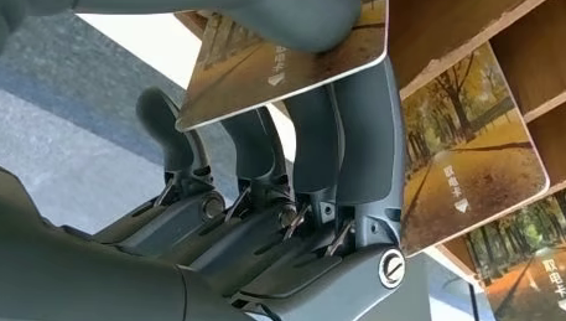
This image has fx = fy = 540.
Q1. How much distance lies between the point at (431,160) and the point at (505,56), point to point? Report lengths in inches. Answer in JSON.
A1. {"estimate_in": 1.4}

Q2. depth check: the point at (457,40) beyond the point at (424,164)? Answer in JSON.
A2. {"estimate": false}

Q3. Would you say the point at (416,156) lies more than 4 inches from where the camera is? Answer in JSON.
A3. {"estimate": true}

